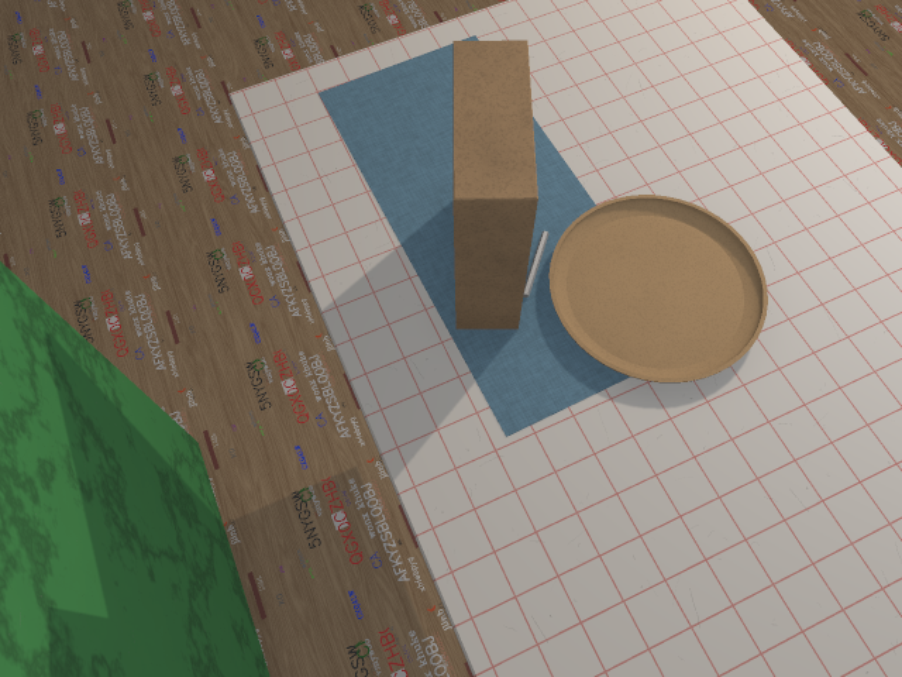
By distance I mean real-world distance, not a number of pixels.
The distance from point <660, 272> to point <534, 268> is 12.3 cm.
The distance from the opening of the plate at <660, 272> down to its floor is 1.1 cm.
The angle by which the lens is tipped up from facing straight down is 26°.
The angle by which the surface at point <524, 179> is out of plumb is 90°.
